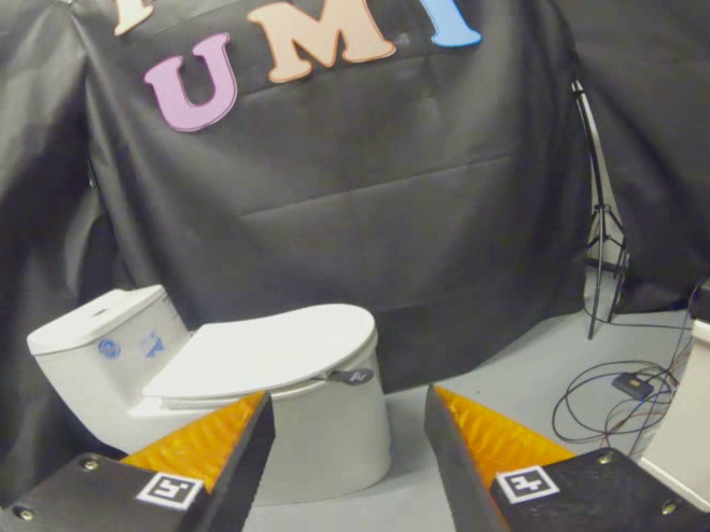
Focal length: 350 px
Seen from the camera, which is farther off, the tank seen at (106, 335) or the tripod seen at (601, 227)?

the tripod

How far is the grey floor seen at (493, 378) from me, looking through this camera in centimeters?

103.9 centimeters

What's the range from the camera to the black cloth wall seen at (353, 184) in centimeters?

90.4 centimeters

